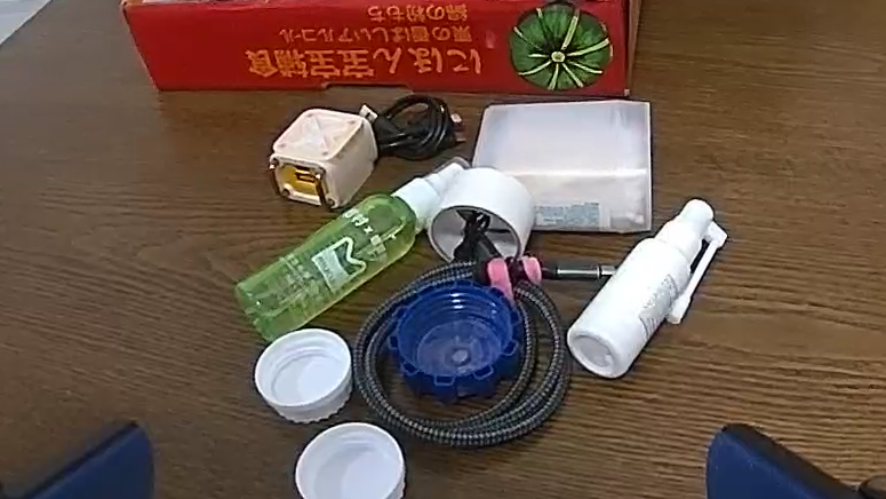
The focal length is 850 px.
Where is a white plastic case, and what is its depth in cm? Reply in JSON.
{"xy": [575, 153], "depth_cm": 38.7}
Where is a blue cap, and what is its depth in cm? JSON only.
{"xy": [461, 345], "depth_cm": 34.6}
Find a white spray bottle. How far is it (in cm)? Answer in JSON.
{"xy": [644, 287], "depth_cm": 34.1}
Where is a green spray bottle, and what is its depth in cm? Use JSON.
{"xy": [335, 259], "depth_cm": 37.9}
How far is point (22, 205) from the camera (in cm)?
50.3
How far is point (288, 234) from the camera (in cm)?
43.9
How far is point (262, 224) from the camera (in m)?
0.449
